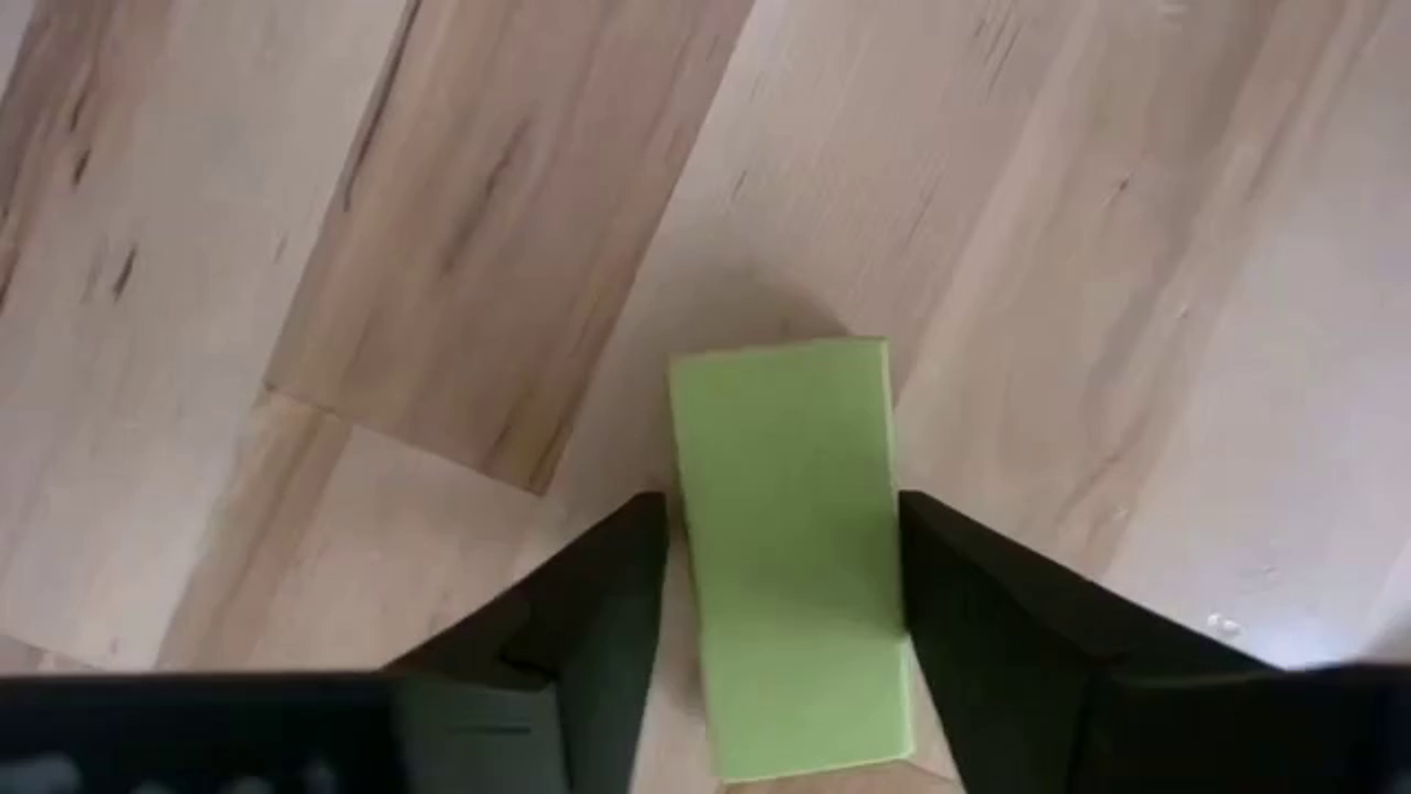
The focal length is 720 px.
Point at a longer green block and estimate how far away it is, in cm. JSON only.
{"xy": [781, 409], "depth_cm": 9.3}
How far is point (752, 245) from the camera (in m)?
0.105
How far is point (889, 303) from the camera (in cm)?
10.7
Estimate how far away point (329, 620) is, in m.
0.107
